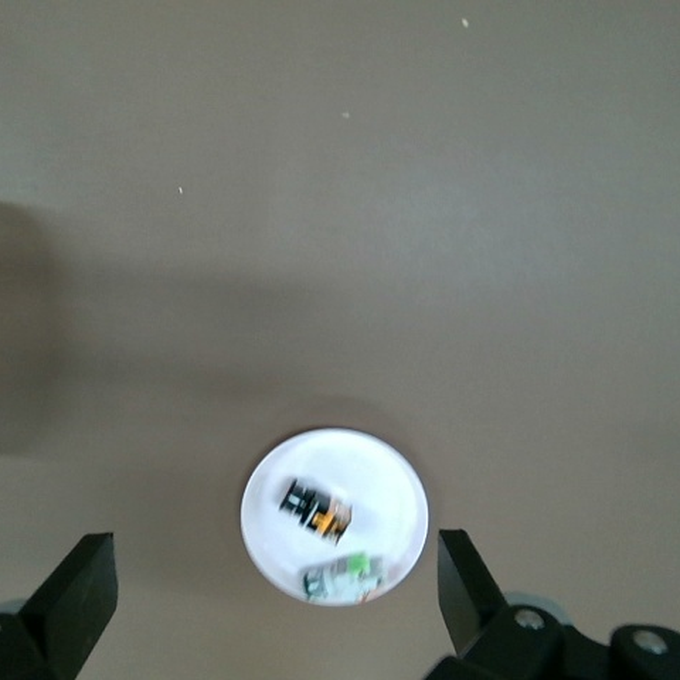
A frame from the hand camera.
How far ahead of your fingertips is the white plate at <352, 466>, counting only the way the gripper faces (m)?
0.367

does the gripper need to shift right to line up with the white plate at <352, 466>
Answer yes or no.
Yes.

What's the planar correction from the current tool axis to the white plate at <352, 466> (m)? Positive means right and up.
[0.054, -0.106]

